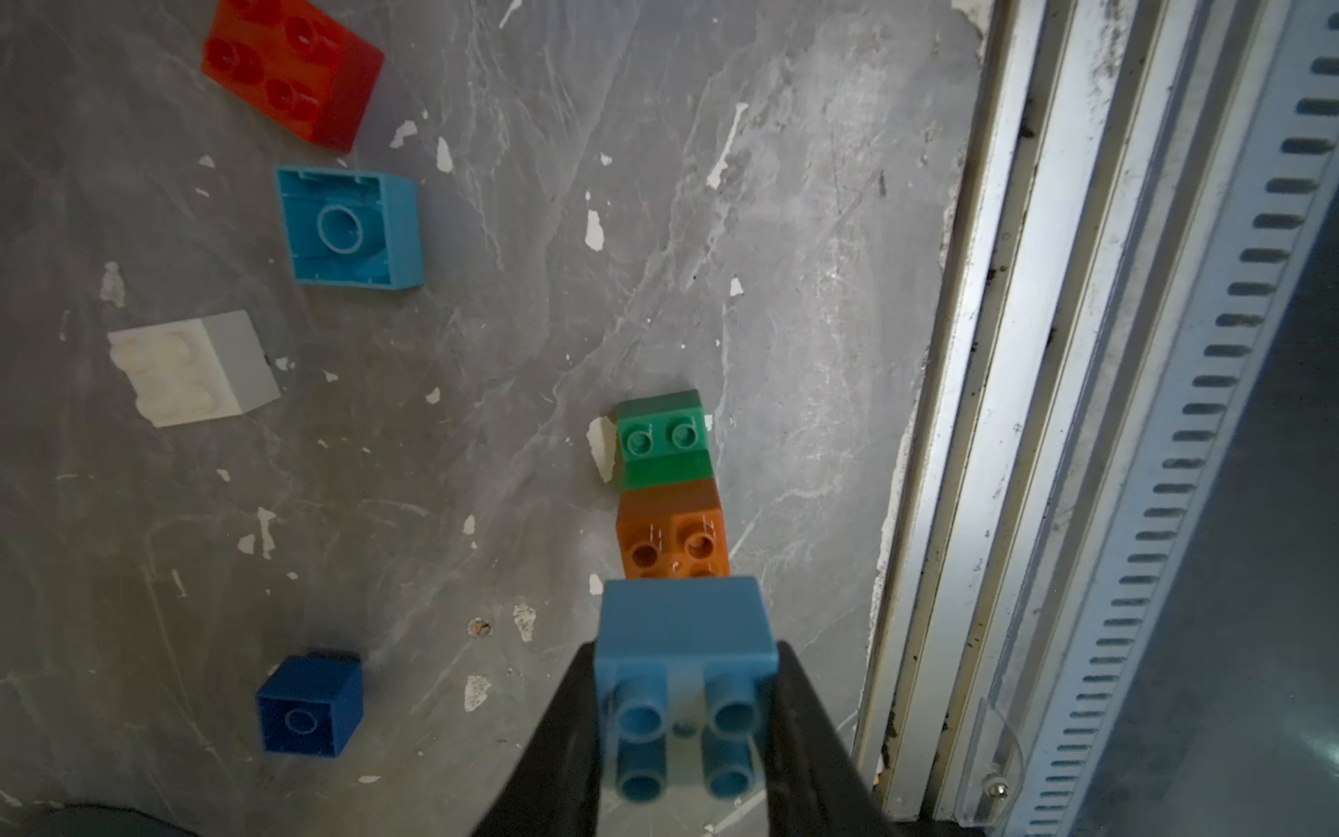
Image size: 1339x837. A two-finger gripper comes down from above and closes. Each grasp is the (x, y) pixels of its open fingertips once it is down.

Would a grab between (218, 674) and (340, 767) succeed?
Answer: No

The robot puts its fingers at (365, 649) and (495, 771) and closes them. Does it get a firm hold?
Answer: No

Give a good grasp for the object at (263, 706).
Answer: [[248, 621], [399, 746]]

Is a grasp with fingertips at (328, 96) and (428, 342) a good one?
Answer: No

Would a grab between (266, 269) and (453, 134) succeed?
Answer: Yes

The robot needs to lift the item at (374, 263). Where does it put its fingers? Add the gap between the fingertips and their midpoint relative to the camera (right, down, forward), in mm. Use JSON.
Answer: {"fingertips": [[287, 289], [445, 139]], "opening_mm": 75, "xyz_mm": [-103, -59, 155]}

